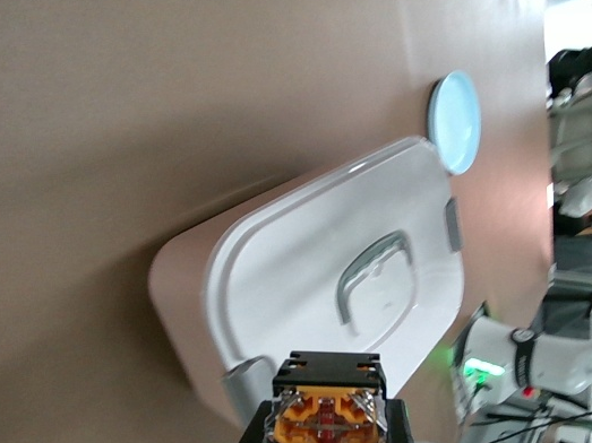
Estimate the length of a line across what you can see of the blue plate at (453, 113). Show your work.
Actual size ≈ 18.3 cm
Edge pixels: (454, 71), (454, 173)
Apparent size = 173 - 71 = 102 px
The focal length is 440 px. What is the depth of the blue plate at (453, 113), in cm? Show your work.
Distance from the camera = focal length · actual size / apparent size = 440 · 18.3 / 102 = 78.9 cm
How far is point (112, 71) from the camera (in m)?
0.358
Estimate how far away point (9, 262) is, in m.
0.317
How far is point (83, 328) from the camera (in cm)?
36.0
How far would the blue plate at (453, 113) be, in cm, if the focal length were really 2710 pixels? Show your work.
Distance from the camera = focal length · actual size / apparent size = 2710 · 18.3 / 102 = 486.2 cm
